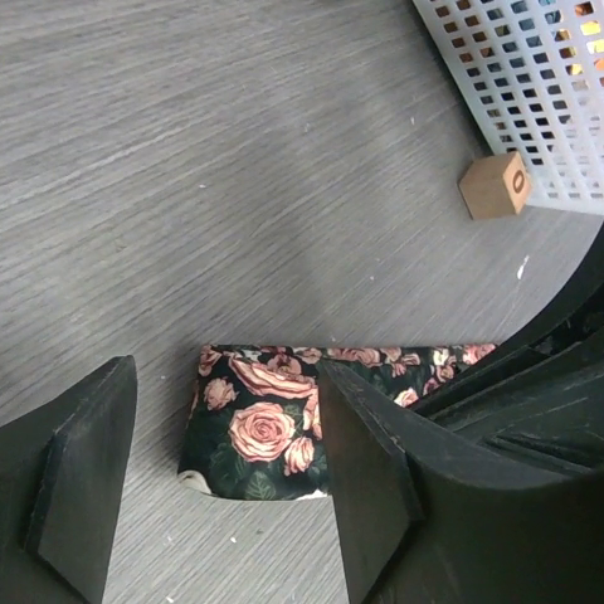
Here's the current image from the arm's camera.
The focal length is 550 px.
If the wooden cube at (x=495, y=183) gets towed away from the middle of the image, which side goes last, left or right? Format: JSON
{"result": "left"}

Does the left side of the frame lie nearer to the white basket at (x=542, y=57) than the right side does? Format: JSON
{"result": "no"}

